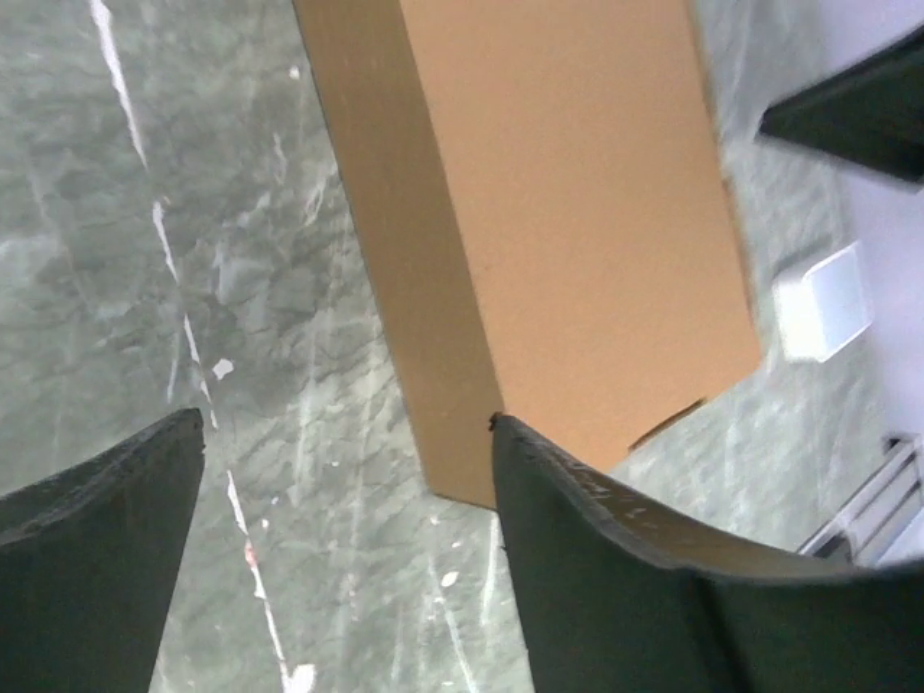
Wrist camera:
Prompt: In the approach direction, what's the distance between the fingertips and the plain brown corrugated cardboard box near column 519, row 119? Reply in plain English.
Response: Still 13.1 cm.

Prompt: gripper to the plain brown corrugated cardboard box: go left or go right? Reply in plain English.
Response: Should be right.

